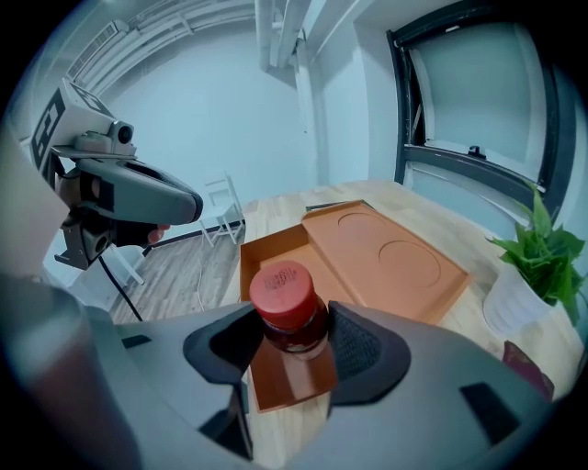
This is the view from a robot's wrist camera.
Less than 0.15 metres from the camera: is that where the point at [265, 285] is?
yes
Could you estimate how far the red cap at [287, 302] is from the camera, in m? A rough figure will do. Tell me briefly.
About 0.07 metres from the camera.
Next: the point at [317, 187] or the point at [277, 135], which is closer to the camera? Tell me briefly.
The point at [317, 187] is nearer.
am i right that the point at [400, 161] is further from camera than the point at [369, 210]
yes
